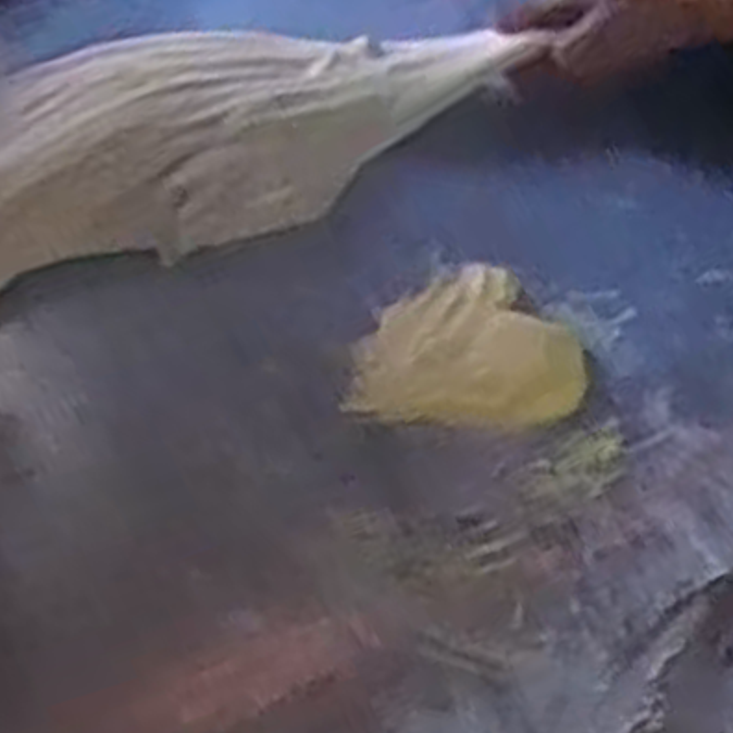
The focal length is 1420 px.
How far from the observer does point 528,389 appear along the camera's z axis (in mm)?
752

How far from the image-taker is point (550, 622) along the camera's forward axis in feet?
2.181

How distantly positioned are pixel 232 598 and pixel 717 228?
0.378 metres

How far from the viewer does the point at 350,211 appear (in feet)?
2.830

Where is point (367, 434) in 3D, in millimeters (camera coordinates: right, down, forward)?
(1, 36, 751)

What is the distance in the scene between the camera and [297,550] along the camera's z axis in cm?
71.4

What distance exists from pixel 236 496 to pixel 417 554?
0.103 m

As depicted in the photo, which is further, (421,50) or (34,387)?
(421,50)

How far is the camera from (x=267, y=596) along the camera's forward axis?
70.4 cm

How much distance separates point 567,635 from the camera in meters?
0.660

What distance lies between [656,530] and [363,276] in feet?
0.789

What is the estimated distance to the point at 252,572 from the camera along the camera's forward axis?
714mm

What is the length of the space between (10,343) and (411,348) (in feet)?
0.766

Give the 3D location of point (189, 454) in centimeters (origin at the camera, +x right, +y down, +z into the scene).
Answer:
(-9.2, 4.8, 76.6)

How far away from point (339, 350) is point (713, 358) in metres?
0.209

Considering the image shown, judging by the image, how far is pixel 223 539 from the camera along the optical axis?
73.0 cm

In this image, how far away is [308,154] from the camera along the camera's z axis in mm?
884

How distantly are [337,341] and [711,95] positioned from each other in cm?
31.0

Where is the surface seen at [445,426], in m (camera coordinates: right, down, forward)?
(0.042, 0.032, 0.746)
